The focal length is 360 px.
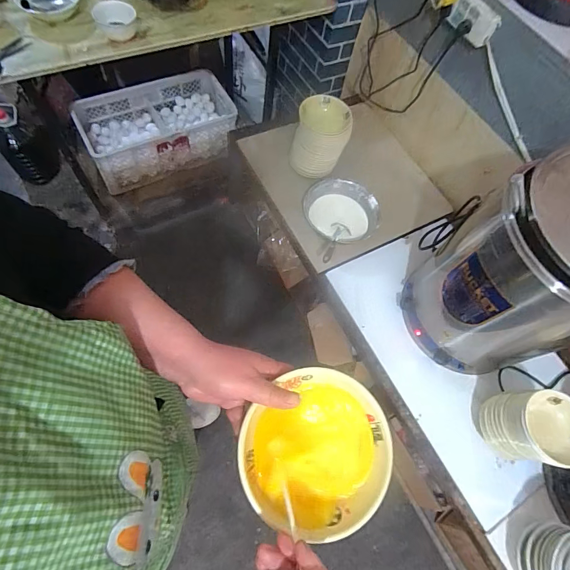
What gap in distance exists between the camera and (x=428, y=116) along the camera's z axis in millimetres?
1248

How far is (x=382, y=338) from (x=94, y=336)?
949 millimetres

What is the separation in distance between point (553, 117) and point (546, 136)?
5.0cm

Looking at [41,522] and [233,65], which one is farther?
[233,65]

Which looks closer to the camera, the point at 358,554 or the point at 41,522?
the point at 41,522

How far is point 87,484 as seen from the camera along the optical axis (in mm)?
244

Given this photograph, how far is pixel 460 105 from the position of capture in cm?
114.6

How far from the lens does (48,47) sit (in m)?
0.969

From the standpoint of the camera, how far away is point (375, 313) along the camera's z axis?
1.145 metres

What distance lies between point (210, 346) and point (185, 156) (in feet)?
4.905

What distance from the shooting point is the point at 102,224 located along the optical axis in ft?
5.397

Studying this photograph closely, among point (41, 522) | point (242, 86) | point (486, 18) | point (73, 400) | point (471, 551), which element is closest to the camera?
point (41, 522)

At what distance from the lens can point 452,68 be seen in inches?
43.27

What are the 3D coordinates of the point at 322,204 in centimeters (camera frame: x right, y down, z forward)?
(12.5, -26.7, 120.6)

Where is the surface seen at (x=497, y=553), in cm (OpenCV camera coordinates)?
(52.0, 65.6, 88.6)

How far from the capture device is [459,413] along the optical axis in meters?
1.025

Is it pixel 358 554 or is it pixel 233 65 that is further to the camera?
pixel 233 65

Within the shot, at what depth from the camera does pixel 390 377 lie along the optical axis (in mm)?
1047

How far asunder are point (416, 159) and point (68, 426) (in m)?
1.450

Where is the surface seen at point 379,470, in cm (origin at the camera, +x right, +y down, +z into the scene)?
(10.2, 20.0, 39.1)

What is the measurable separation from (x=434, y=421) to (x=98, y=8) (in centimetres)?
147.9

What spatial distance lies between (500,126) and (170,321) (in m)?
1.168

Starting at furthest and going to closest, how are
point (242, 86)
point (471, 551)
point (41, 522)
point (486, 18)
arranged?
point (242, 86)
point (471, 551)
point (486, 18)
point (41, 522)
